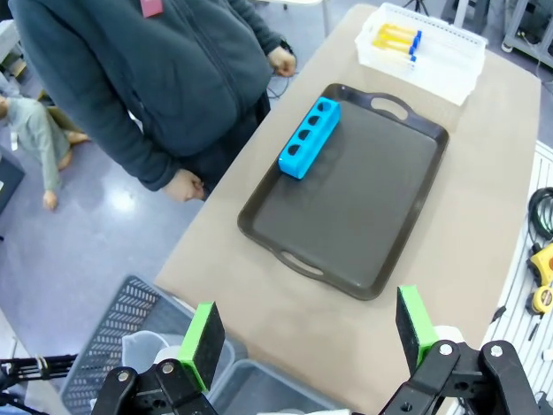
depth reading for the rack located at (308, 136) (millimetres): 599
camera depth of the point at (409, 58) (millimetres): 669
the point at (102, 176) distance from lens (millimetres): 1867
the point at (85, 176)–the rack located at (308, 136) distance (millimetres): 1874
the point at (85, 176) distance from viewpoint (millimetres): 1898
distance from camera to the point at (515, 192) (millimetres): 543
